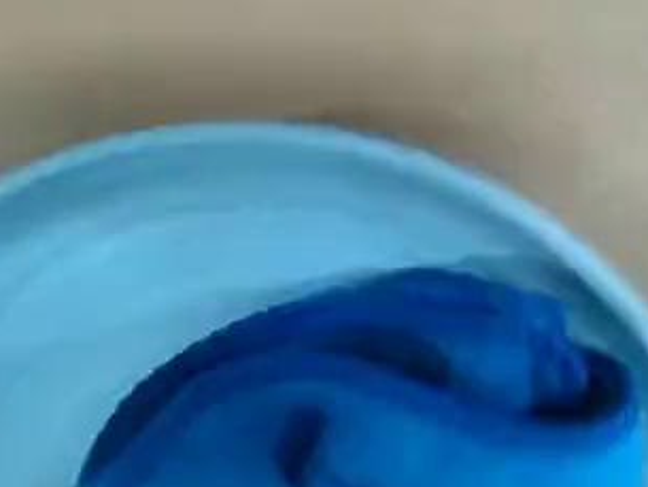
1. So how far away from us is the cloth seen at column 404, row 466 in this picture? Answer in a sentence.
From the viewpoint of this photo, the cloth seen at column 404, row 466 is 13.7 cm away.
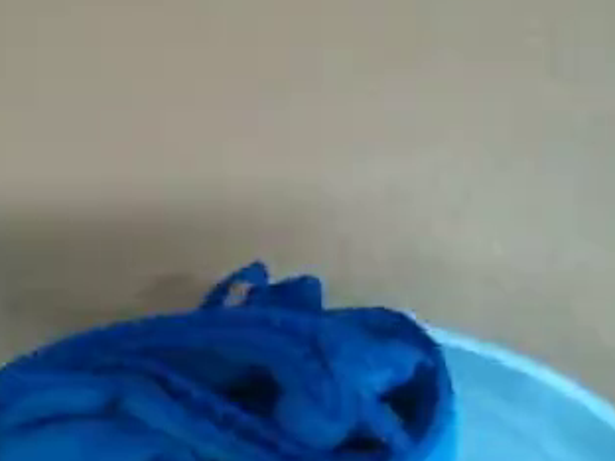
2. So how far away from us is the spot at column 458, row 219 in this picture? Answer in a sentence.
From the viewpoint of this photo, the spot at column 458, row 219 is 18.7 cm away.
